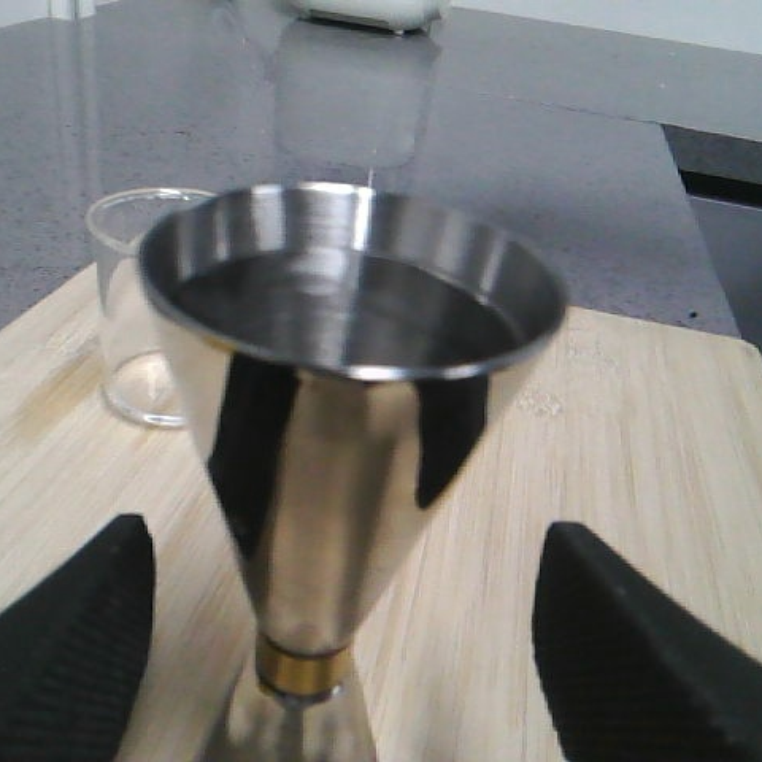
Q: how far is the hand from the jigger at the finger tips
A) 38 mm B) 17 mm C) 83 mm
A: A
